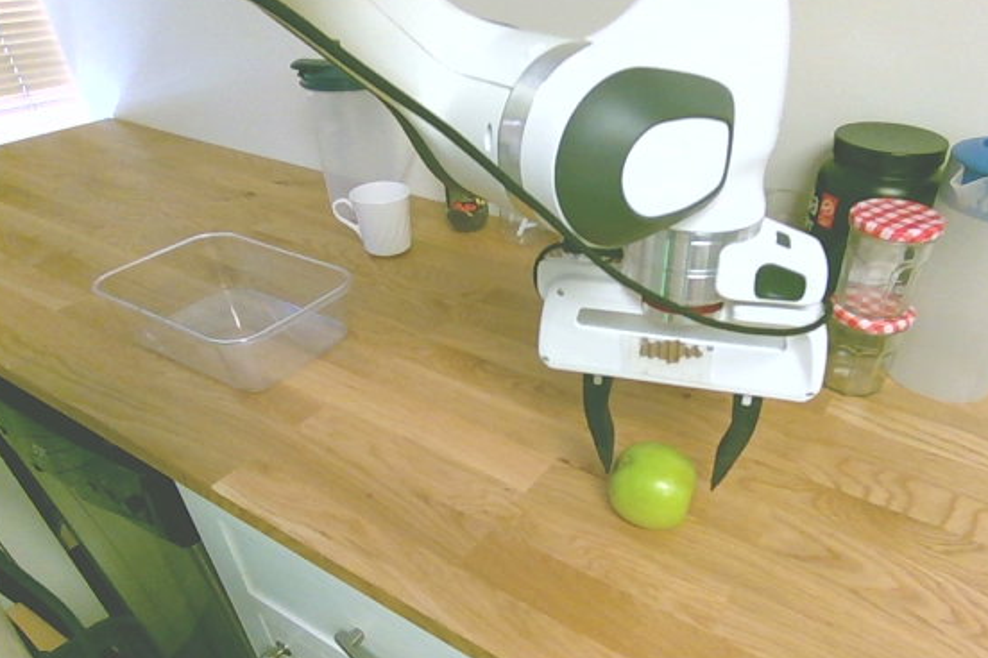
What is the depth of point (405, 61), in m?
0.36
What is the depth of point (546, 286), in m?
0.48
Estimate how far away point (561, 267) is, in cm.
48.4
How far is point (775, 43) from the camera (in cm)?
35.9
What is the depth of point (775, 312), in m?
0.44
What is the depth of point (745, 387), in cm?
48.5
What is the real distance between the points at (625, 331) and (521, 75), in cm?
19.0
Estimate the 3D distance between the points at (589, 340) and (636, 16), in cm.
21.0
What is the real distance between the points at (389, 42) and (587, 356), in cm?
23.7
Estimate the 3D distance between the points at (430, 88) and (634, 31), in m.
0.11
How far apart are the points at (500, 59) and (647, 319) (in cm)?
19.0
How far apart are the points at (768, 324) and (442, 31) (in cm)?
26.0
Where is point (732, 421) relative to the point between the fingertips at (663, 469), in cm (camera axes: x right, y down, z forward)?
4.2, -3.9, -5.6
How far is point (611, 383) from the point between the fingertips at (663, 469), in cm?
9.4
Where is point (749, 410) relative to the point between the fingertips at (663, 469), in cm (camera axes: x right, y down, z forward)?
5.1, -4.7, -6.4
